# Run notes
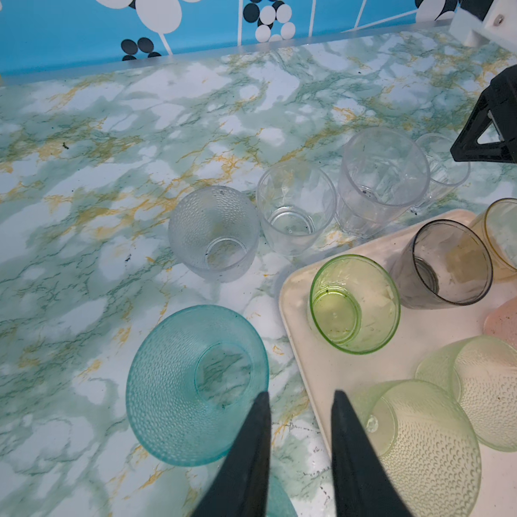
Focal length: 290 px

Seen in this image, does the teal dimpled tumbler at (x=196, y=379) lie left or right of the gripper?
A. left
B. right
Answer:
A
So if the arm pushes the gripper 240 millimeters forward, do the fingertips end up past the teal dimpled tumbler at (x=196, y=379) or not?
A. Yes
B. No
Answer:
A
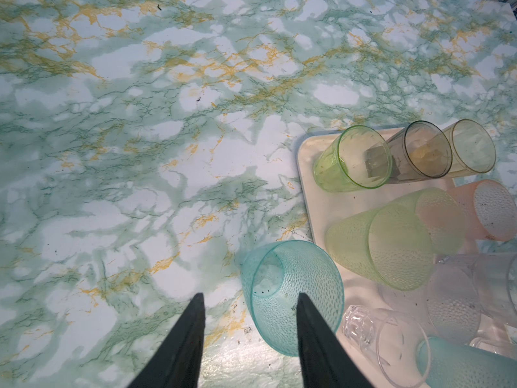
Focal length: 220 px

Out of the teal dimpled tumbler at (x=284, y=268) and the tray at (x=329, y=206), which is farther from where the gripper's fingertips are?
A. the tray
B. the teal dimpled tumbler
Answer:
A
